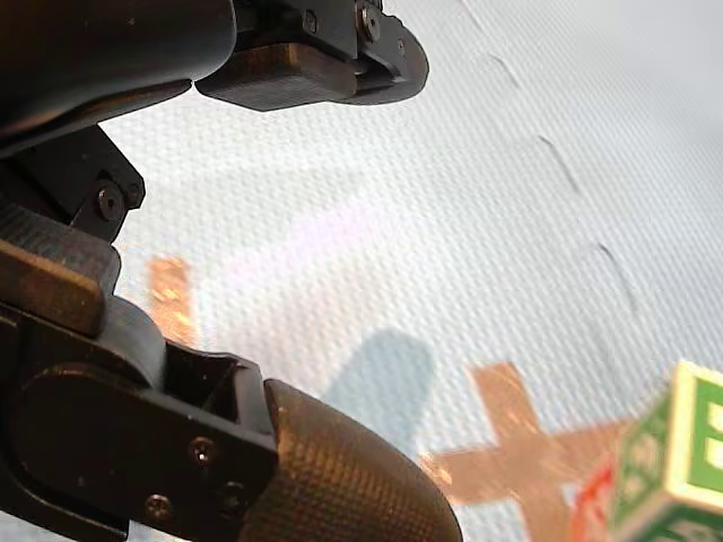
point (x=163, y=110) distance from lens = 27.5 cm
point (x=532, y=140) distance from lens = 28.1 cm
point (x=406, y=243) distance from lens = 24.1 cm
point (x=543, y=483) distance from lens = 19.1 cm
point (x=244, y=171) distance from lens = 25.6 cm
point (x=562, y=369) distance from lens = 21.5 cm
